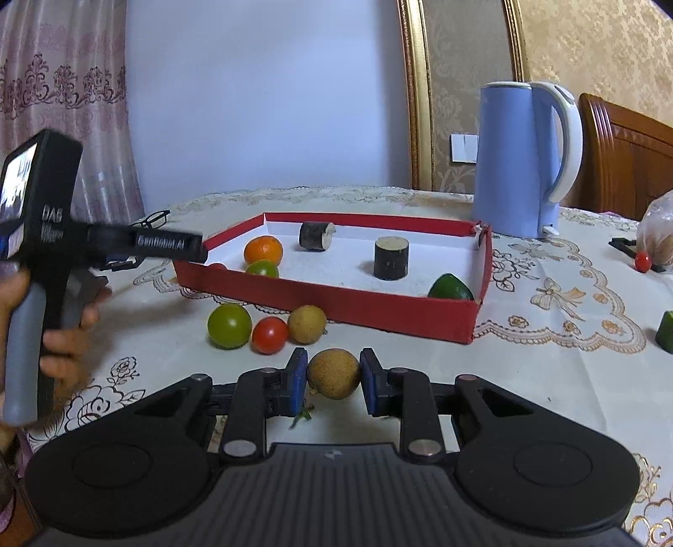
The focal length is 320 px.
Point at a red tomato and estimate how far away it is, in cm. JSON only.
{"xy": [270, 335], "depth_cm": 21.4}
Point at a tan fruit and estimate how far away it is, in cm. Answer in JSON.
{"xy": [307, 324], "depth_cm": 22.1}
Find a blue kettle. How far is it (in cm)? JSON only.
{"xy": [520, 160], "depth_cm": 36.2}
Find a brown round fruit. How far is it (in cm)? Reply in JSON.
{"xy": [333, 373], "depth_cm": 12.7}
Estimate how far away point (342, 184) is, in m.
1.09
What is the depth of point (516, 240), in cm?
39.0
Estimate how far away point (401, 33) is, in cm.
73.7
